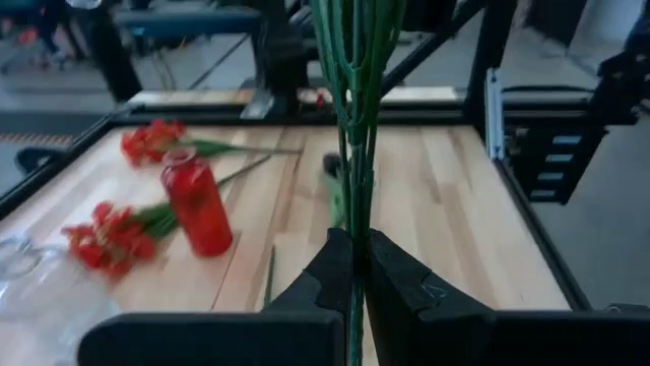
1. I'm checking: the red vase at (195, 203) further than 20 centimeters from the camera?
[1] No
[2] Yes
2
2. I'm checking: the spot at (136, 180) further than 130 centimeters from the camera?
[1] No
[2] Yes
1
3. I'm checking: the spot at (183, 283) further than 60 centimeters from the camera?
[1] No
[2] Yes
1
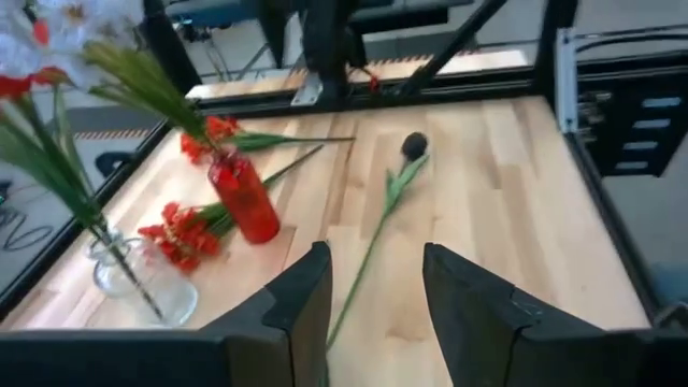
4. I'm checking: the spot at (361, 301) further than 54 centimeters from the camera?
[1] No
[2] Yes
1
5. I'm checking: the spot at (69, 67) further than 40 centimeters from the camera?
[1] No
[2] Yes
1
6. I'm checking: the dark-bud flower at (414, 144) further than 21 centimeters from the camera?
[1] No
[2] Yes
2
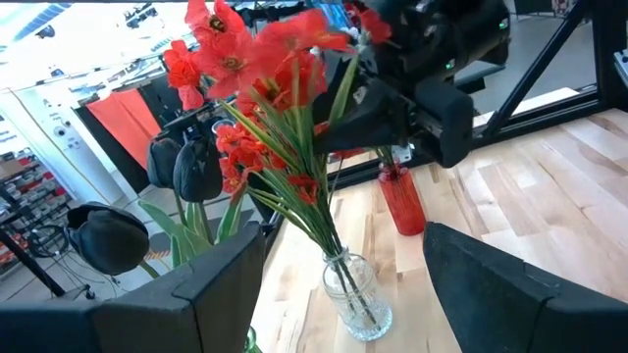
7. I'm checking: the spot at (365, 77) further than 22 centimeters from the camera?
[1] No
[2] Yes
2
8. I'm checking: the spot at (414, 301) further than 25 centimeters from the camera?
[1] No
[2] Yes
2
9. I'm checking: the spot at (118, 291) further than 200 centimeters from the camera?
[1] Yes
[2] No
1
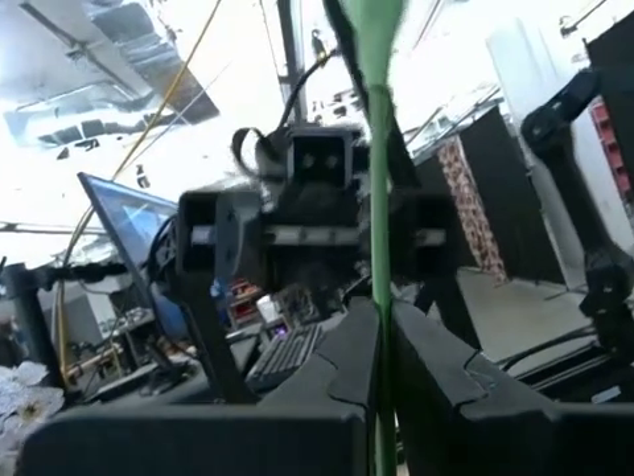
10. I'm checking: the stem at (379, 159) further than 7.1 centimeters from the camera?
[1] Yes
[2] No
1
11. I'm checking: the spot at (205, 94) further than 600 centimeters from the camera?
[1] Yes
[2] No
2
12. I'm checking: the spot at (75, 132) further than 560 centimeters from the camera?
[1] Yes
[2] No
2
